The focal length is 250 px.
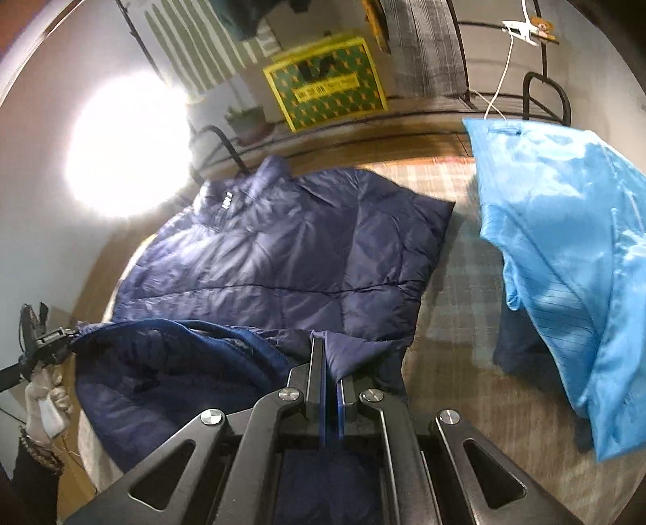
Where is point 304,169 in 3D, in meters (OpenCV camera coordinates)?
(-0.093, -0.467, 0.987)

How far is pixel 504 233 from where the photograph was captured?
0.403ft

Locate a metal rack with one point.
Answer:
[545, 93]

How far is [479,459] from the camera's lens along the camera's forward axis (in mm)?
47

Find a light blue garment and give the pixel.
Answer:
(565,263)

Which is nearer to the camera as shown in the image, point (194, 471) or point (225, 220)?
point (194, 471)

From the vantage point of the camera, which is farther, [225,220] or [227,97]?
[227,97]

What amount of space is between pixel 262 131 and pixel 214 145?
11.13 inches

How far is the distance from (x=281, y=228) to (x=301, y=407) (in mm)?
241

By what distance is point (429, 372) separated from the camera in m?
0.166

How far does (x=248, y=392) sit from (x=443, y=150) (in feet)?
3.362

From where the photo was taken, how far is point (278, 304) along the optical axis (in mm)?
236

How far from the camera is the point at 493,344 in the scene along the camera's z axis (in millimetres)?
158

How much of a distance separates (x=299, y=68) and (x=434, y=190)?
2.049ft

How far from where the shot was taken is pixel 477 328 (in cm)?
17.1

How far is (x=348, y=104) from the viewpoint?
638 mm

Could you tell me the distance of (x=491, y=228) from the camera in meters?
0.130

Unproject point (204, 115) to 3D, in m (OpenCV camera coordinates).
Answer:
(-0.511, -0.684, 0.785)
